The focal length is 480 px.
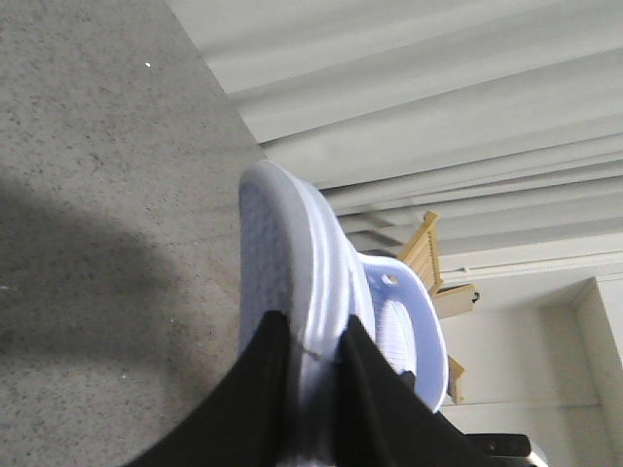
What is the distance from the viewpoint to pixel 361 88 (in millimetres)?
701

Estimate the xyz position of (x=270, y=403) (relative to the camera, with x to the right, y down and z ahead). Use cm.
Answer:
(-0.7, 3.0, 7.7)

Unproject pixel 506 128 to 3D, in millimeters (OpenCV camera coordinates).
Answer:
(324, -142, 804)

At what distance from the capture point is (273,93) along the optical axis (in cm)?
72.9

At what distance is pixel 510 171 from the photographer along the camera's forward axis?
3.037ft

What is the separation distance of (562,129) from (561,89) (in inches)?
4.17

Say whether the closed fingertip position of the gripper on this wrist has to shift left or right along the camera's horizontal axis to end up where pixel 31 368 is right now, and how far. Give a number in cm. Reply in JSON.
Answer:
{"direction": "left", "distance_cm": 17.2}

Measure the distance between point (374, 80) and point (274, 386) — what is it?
0.658 meters

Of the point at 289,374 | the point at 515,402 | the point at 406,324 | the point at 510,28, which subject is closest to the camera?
the point at 289,374

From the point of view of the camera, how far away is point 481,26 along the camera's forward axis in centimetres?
61.6

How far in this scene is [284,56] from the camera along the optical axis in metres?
0.625

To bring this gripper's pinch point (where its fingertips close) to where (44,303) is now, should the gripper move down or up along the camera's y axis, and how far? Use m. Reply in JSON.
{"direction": "down", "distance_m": 0.025}

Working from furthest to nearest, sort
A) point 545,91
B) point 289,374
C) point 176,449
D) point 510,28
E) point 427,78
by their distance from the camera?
point 545,91
point 427,78
point 510,28
point 289,374
point 176,449

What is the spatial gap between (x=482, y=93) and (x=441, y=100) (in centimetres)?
6.0

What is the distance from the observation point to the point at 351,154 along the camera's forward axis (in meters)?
0.849

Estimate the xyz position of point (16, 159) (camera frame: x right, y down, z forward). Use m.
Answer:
(-0.190, -0.035, 0.310)

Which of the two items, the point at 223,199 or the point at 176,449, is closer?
the point at 176,449

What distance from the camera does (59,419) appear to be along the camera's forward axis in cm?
31.5

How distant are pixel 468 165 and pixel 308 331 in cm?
87.8

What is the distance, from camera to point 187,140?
21.59 inches

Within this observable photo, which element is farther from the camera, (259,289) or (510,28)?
(510,28)

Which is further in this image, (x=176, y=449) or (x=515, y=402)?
(x=515, y=402)

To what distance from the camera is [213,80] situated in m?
0.648

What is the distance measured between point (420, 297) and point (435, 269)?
1046 mm

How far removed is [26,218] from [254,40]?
399mm

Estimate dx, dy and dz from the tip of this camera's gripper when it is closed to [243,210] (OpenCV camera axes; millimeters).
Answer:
(-20, -34, 29)

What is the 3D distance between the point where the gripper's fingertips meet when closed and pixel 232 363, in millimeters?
498
